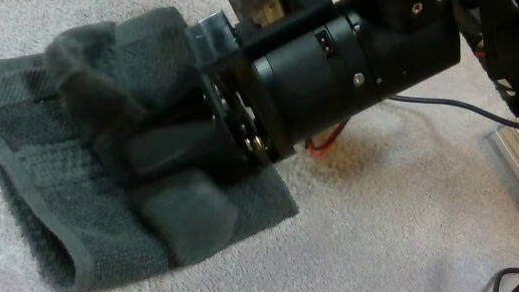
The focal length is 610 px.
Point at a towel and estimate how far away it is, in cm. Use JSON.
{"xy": [53, 117], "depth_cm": 33.0}
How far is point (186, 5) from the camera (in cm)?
43.2
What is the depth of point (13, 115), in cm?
32.0
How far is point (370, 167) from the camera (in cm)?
47.0
